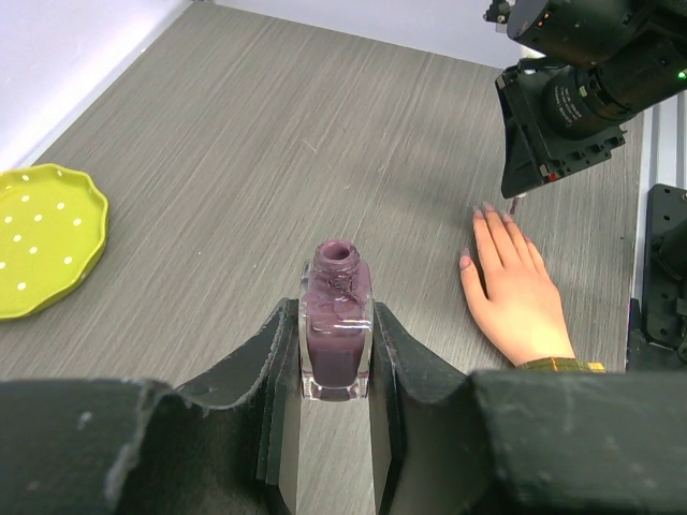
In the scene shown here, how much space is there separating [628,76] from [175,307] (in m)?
0.41

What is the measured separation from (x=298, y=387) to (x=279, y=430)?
0.04 metres

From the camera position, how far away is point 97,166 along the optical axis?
513mm

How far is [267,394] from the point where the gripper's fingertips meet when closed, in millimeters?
74

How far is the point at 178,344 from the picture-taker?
0.40 m

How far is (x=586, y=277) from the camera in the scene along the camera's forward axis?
431 mm

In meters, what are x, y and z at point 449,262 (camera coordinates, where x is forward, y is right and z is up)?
(0.441, 0.109, -0.003)

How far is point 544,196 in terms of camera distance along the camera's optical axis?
18.97 inches

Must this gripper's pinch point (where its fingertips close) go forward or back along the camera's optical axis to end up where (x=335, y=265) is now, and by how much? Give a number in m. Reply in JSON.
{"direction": "back", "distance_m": 0.040}

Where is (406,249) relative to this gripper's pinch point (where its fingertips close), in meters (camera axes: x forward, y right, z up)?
(0.300, 0.069, 0.029)

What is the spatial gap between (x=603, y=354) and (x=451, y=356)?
144mm

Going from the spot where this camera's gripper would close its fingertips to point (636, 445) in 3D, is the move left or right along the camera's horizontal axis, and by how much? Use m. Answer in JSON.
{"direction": "right", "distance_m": 0.025}

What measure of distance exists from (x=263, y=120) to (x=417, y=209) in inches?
9.33

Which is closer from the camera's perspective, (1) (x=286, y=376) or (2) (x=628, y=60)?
(1) (x=286, y=376)

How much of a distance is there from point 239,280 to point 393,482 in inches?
14.94

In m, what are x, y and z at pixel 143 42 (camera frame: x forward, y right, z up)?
(0.638, -0.308, 0.333)

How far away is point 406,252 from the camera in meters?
0.45

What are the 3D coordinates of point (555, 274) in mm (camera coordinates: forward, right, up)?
(433, 218, -15)

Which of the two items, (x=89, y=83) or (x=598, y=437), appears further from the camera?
(x=89, y=83)

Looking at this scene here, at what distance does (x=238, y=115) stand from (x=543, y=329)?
0.44 metres

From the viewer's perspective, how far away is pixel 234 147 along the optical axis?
525 mm

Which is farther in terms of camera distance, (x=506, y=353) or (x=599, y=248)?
(x=599, y=248)

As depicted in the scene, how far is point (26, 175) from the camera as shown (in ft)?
1.59

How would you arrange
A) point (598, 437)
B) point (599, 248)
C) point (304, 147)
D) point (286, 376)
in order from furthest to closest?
point (304, 147) → point (599, 248) → point (286, 376) → point (598, 437)

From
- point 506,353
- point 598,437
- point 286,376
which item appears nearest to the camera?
point 598,437

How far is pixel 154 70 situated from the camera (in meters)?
0.60

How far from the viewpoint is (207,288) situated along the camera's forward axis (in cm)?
43.0
